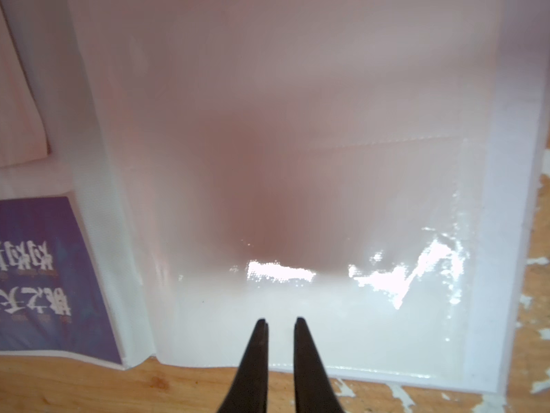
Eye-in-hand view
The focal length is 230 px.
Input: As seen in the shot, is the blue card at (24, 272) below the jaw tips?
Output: No
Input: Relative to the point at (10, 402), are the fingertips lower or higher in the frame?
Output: Higher
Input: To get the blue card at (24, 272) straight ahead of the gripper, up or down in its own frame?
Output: Down
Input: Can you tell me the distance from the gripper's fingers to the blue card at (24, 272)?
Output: About 0.180 m
